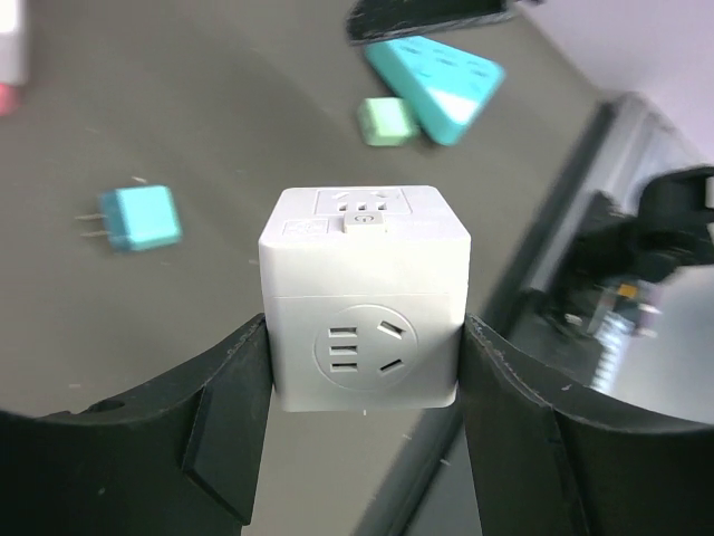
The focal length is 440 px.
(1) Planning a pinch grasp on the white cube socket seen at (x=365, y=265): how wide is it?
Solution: roughly 5.6 cm
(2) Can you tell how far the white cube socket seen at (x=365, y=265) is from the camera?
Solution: roughly 11.6 cm
